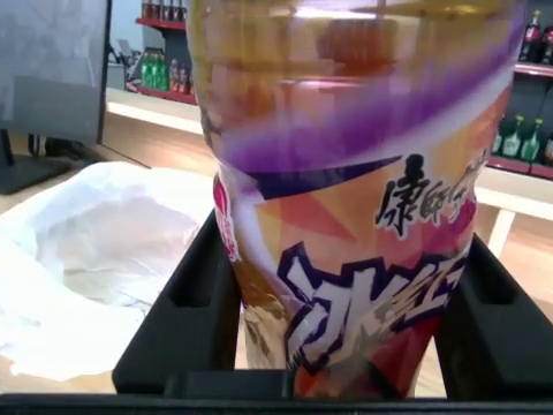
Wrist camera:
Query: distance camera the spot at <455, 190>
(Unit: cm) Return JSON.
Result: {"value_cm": 6.7}
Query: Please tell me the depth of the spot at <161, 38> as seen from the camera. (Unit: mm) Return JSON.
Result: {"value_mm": 2413}
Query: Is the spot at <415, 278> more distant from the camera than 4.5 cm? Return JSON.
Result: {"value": true}
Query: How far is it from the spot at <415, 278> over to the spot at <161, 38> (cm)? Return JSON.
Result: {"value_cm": 268.4}
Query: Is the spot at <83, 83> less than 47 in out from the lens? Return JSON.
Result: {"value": true}
